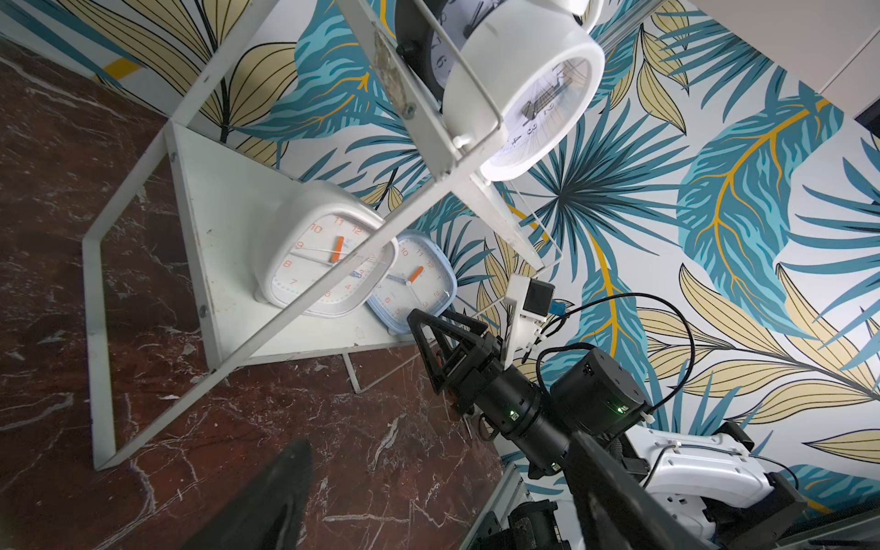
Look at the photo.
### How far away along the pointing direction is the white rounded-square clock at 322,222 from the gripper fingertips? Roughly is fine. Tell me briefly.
Something like 0.14 meters.

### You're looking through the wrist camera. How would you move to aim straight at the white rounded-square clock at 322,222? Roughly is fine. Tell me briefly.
That's 0.08 meters to the left and 0.02 meters up.

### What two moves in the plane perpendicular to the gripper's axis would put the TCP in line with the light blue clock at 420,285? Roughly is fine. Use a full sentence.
The gripper should go 0.02 meters to the left and 0.08 meters down.

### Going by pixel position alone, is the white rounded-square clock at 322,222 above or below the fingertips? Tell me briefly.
In the photo, the white rounded-square clock at 322,222 is above the fingertips.

